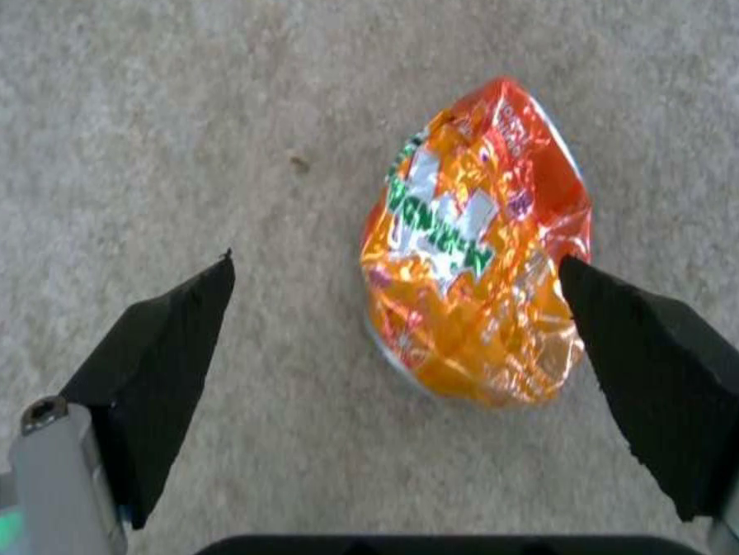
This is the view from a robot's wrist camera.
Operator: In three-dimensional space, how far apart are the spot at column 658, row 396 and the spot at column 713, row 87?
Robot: Roughly 5.8 in in a straight line.
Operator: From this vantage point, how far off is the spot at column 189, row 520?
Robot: Somewhere near 8.3 in.
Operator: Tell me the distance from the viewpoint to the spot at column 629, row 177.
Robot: About 7.0 in.
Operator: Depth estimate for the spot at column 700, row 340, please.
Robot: I'd say 3.2 in.
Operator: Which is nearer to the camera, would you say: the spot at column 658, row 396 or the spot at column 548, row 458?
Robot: The spot at column 658, row 396 is closer to the camera.
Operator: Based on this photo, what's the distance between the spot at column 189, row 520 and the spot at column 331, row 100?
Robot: Looks like 7.1 in.
